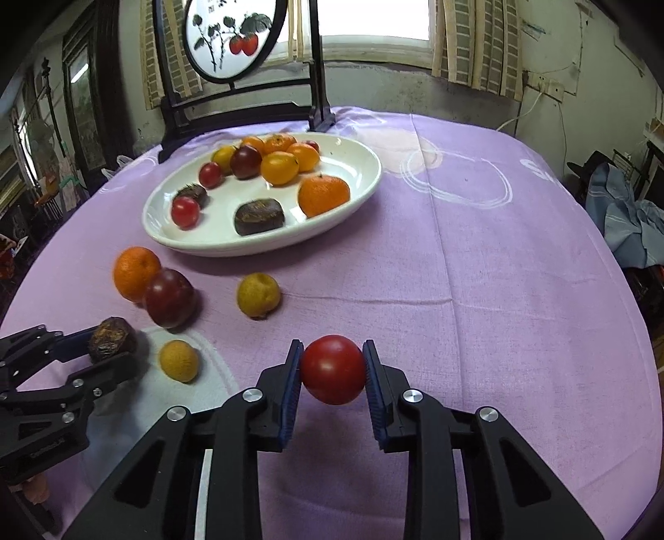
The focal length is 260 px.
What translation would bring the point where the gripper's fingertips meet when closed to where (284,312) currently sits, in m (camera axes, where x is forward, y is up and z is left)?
(0.034, 0.018, 0.033)

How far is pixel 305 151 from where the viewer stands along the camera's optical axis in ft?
0.854

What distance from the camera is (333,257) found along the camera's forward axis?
0.633 ft

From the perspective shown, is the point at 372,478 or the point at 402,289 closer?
the point at 372,478

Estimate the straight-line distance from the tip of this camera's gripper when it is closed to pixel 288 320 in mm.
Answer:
44

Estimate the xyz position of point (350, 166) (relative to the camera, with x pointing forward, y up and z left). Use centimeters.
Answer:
(27.4, 13.4, -1.9)

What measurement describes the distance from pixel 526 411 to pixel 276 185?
29.9cm

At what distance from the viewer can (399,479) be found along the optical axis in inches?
3.71

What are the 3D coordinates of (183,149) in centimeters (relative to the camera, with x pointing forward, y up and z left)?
(43.4, 29.2, 32.8)

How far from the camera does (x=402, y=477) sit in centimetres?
9.5

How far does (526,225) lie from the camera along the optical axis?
0.207 metres

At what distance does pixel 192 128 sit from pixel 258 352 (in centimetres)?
53.7

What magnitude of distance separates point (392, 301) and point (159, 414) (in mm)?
168

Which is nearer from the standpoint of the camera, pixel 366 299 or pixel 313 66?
pixel 366 299

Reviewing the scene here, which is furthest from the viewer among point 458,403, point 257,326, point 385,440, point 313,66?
point 313,66

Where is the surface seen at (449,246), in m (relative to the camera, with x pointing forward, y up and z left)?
(0.194, 0.030, -0.096)

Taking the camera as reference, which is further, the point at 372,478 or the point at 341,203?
the point at 341,203

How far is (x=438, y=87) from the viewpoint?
70.5 centimetres

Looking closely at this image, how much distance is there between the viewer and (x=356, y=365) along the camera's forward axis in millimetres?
101

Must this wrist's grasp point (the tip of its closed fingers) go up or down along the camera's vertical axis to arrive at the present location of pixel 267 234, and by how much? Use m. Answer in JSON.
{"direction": "up", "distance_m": 0.068}

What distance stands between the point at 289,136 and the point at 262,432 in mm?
319

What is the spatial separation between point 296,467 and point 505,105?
1.176 metres

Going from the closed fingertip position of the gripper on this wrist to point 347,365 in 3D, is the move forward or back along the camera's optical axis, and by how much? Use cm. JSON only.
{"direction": "back", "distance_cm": 2.9}

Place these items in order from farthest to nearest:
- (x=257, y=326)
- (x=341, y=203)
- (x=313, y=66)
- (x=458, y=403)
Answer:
1. (x=313, y=66)
2. (x=341, y=203)
3. (x=257, y=326)
4. (x=458, y=403)

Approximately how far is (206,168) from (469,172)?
1.069ft

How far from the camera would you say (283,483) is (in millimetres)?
95

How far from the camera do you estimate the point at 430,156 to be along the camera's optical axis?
300 millimetres
